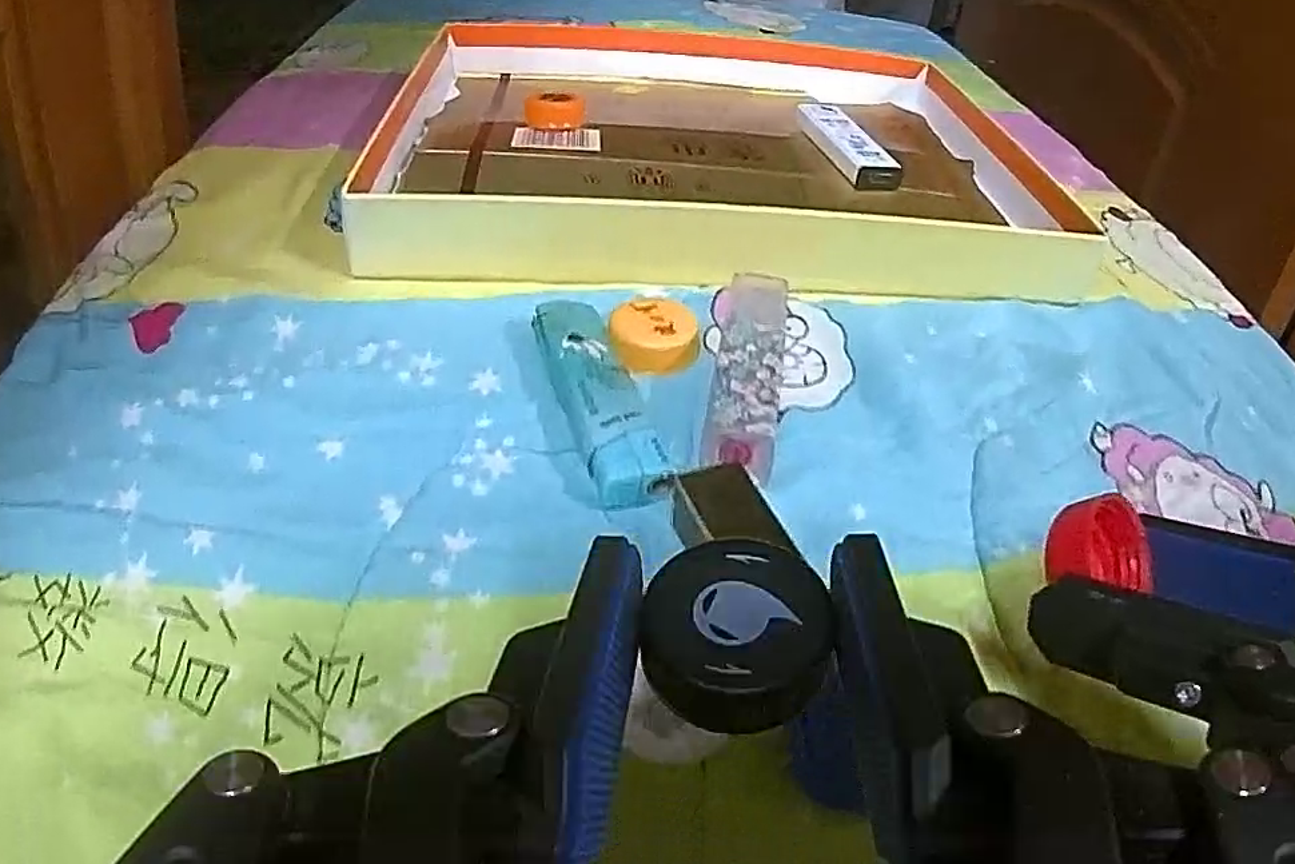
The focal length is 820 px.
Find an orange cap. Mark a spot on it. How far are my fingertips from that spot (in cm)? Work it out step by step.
Where the fingertips would meet: pixel (737, 561), depth: about 13.1 cm
Orange cap: pixel (649, 333), depth: about 25.8 cm
Ahead = object depth - fingertip depth = 25.8 - 13.1 = 12.7 cm
Right of the fingertips: about -2.8 cm
Down from the fingertips: about -3.9 cm
Straight-line distance = sqrt(ahead^2 + right^2 + down^2) = sqrt(12.7^2 + (-2.8)^2 + (-3.9)^2) = 13.6 cm
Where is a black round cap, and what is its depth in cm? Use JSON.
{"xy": [737, 628], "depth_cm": 11.3}
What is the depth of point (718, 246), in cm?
28.9
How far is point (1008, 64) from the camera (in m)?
1.12
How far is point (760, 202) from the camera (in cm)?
35.3
